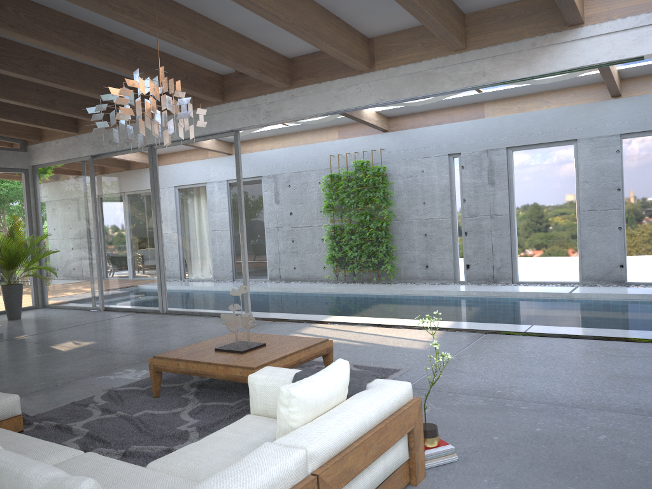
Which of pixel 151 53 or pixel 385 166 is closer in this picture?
pixel 151 53

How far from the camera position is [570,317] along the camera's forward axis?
7264 mm

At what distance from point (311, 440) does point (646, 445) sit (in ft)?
6.97

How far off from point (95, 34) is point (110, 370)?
3.68 meters

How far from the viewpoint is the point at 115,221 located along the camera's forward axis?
9.76 metres

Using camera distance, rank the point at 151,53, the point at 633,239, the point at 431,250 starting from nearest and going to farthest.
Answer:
the point at 151,53
the point at 633,239
the point at 431,250

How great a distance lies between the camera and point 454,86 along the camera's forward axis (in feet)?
20.6

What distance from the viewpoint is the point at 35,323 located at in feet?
29.3

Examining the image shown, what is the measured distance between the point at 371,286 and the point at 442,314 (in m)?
3.27

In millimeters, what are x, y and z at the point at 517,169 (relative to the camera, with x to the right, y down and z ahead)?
(3448, -1348, 10175)

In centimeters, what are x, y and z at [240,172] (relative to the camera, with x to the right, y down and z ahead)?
(-124, -105, 818)

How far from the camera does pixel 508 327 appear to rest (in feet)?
21.5

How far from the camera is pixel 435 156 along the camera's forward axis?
1091cm

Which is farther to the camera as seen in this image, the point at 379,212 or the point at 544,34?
the point at 379,212

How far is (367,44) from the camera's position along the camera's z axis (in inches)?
265

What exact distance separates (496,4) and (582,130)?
4435 millimetres

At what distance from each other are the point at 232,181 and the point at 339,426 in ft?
20.8

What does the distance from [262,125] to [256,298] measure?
418 cm

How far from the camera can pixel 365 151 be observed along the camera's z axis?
1161 centimetres

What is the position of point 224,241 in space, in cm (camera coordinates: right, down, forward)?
(-152, -4, 844)

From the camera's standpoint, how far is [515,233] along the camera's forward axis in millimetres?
10227

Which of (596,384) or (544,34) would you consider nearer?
(596,384)

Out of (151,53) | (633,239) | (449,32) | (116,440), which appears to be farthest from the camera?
(633,239)
